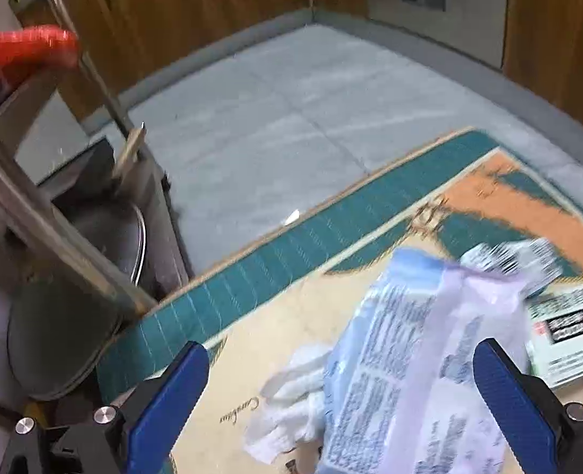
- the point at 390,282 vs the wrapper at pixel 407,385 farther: The point at 390,282
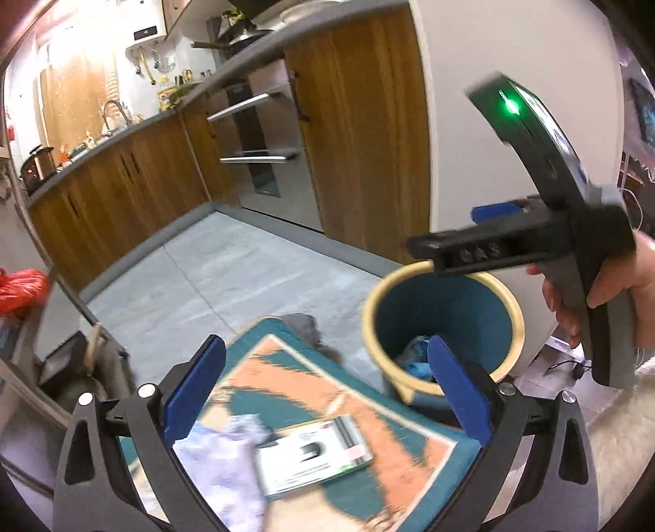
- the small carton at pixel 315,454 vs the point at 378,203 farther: The point at 378,203
